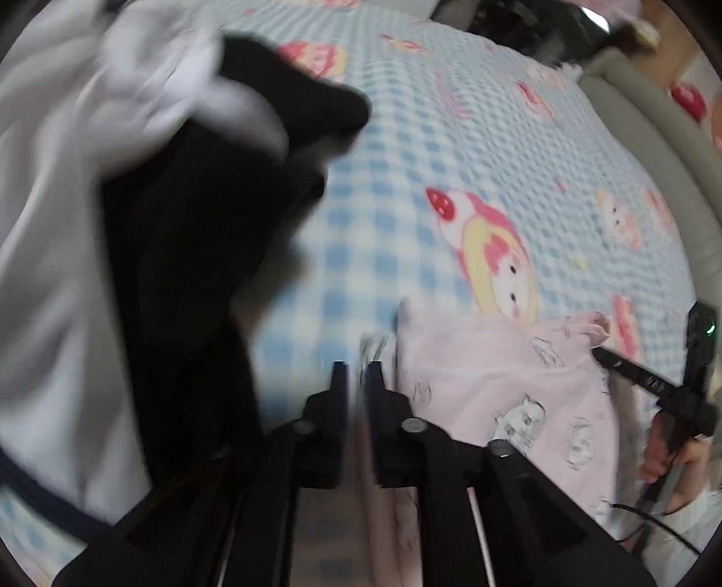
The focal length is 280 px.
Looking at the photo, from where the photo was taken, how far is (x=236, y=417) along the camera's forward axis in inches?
3.91

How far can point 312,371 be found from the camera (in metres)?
0.136

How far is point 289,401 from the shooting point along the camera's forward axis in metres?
0.126

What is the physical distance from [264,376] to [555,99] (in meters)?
1.383

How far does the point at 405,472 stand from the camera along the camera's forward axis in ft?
0.224

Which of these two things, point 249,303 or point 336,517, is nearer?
point 336,517

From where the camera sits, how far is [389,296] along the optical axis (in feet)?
0.550

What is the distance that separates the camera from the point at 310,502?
103 mm

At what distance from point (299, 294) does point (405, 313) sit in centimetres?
6.3

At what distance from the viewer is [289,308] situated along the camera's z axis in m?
0.146

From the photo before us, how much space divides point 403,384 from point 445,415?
3.1 cm

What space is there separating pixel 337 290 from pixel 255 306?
4.6cm

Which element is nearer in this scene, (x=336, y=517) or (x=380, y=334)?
(x=336, y=517)

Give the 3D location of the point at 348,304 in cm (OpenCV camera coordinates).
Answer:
(-0.7, 0.6, 15.4)

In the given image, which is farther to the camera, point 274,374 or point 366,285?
point 366,285

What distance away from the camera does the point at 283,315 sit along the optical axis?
0.471 feet

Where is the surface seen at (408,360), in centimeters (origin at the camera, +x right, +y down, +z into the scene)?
(2.7, 3.8, 15.6)

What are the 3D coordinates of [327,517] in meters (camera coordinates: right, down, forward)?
(-0.015, 0.106, 0.102)

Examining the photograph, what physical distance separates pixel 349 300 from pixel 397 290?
0.034m

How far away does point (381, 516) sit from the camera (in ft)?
0.360

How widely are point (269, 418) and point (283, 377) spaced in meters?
0.022
